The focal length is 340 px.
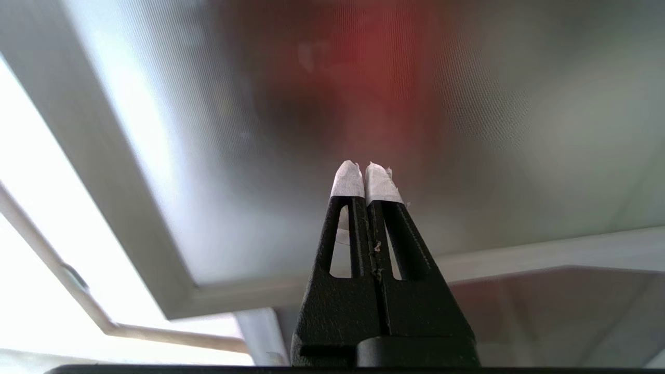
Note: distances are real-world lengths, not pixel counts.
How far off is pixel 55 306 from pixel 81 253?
12.20 inches

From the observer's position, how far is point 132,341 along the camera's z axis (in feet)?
3.630

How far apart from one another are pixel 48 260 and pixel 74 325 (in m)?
0.336

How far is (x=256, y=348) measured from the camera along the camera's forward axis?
57.8 cm

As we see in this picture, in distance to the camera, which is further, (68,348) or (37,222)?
(68,348)

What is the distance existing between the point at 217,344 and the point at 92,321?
1.327ft

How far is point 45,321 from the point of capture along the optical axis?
1.134m

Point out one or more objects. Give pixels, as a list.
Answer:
- door (467,130)

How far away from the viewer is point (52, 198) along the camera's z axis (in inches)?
31.28

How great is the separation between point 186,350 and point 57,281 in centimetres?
42.4

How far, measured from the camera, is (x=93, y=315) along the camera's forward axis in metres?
1.063

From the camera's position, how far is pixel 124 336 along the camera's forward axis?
43.66 inches

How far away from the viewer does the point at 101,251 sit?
35.01 inches

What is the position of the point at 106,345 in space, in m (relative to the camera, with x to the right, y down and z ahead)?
(-0.784, 0.546, 1.163)

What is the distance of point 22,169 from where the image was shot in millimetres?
756

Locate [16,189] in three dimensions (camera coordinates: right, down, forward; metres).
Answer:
(-0.751, 0.006, 0.802)
